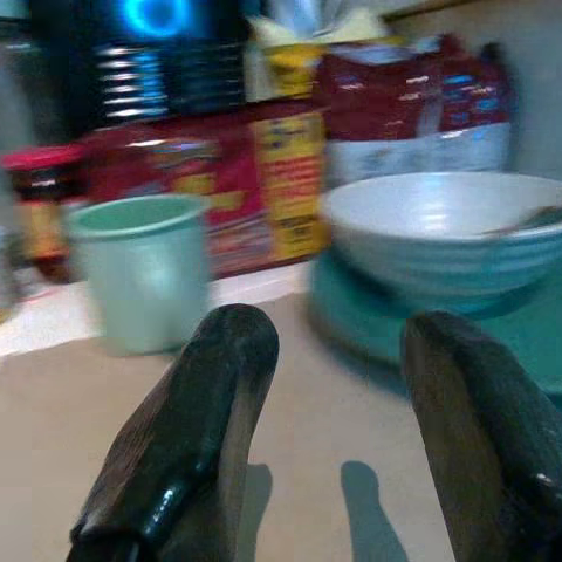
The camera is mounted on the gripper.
(1) How wide is the cup, for grasping purposes (mm)?
Solution: about 76 millimetres
(2) What's the camera's distance to the spoon (mm)?
Solution: about 311 millimetres
(3) please estimate depth for the cup
Answer in mm.
Solution: about 262 millimetres
